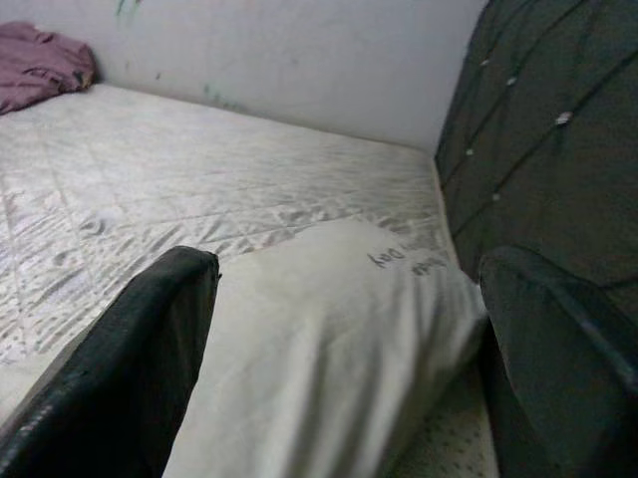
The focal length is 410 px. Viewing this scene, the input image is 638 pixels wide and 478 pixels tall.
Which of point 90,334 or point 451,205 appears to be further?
point 451,205

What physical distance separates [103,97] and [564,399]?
1548 millimetres

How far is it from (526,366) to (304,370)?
0.961 ft

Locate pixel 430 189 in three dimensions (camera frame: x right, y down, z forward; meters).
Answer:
(0.294, -0.121, 1.090)

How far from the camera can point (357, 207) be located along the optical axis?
3.121 ft

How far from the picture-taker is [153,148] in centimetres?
105.6

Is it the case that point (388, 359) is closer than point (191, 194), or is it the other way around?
point (388, 359)

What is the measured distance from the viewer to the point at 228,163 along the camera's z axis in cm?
104.8

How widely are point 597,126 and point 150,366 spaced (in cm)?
50.9

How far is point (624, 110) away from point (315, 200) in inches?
24.90

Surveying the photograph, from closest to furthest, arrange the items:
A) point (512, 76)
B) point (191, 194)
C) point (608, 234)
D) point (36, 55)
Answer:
point (608, 234) → point (512, 76) → point (191, 194) → point (36, 55)

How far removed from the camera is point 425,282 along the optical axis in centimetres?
50.6

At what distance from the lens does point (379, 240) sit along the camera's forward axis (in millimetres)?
567

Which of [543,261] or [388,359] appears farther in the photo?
[388,359]

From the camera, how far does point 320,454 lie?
1.029ft

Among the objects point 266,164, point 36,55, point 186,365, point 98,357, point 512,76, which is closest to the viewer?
point 98,357

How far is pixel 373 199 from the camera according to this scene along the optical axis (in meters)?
0.996

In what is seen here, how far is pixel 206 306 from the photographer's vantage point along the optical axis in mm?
93

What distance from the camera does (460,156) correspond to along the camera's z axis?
3.176 feet

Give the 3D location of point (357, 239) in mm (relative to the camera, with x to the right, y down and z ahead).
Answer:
(52, 6, 562)

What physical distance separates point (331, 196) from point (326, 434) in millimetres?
702

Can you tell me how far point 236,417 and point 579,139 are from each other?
460 mm

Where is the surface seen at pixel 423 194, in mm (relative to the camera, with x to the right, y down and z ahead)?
(268, -105, 1061)
